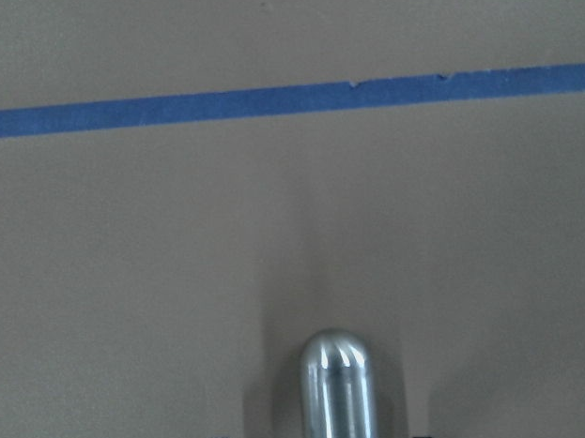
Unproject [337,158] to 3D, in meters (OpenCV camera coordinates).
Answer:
(0.016, -0.022, 0.157)

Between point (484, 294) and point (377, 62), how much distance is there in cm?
9.2

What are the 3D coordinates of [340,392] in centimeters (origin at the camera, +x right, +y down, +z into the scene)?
(1.6, 5.9, 14.9)

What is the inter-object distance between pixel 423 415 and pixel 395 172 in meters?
0.090

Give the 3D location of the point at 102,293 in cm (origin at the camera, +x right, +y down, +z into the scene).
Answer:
(-6.9, 2.7, 15.9)

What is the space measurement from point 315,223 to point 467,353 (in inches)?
2.87

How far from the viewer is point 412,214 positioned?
158 mm

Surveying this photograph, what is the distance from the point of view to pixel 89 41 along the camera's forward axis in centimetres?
15.6

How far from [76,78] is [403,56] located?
117mm

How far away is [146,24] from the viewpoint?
0.155 meters

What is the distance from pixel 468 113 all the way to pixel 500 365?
92mm

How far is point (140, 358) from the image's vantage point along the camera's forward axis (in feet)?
0.525

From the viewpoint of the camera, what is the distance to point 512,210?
0.518 feet

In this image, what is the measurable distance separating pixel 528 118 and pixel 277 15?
0.097m

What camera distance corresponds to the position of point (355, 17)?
0.155 meters

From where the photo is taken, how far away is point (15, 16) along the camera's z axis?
6.11 inches

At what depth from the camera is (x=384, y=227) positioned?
0.519 ft

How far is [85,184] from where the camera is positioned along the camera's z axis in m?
0.158
